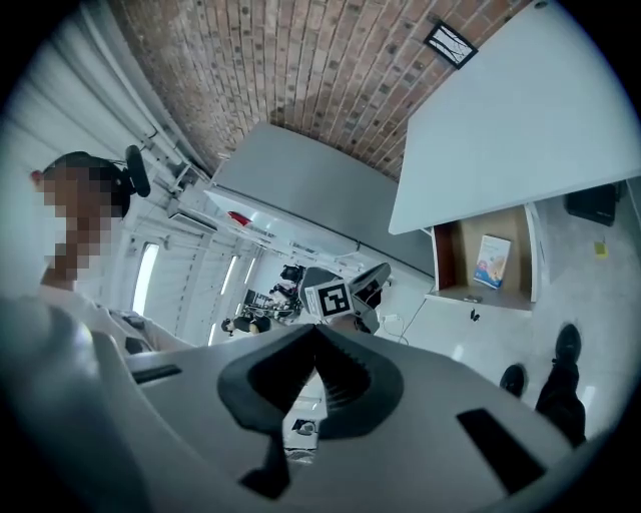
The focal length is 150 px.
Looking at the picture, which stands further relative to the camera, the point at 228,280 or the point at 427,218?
the point at 228,280

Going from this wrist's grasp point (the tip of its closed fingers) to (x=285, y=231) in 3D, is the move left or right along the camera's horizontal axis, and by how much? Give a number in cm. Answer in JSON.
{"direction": "left", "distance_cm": 19.0}

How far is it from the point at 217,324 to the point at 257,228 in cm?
464.4

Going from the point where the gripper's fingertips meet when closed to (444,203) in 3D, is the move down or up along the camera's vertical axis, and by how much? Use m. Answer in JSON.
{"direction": "up", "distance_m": 0.154}

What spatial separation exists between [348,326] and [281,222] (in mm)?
610

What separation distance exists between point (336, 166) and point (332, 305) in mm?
784

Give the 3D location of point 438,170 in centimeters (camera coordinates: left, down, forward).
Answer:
(-29.5, -20.2, 28.7)

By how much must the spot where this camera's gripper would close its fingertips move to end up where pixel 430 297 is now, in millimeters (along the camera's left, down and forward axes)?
(-344, 80, 278)

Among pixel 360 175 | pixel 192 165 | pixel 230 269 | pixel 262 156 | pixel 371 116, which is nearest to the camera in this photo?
pixel 371 116

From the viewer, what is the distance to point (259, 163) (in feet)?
2.287

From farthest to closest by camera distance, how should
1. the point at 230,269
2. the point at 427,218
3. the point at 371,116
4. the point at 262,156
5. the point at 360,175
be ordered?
the point at 230,269 > the point at 360,175 > the point at 262,156 > the point at 371,116 > the point at 427,218

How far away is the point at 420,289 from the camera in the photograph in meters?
1.000

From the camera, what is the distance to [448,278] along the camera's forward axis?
0.412 m

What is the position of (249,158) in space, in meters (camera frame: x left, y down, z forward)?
(0.361, -0.499, 0.688)

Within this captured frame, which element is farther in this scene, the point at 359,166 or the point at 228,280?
the point at 228,280

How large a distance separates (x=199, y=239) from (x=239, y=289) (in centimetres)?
216.2

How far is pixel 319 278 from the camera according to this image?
137.1 centimetres

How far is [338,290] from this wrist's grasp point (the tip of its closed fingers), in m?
0.170

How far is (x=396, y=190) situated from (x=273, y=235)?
94.9cm

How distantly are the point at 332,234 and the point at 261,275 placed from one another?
4.407 m

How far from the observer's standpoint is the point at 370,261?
86.6cm

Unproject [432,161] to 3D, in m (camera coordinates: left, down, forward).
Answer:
(-0.307, -0.245, 0.313)

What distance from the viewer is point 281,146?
0.730m

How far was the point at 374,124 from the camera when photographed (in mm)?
608

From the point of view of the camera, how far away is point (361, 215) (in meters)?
0.789

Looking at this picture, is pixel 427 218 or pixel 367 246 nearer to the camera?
pixel 427 218

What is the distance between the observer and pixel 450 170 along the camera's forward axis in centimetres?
24.8
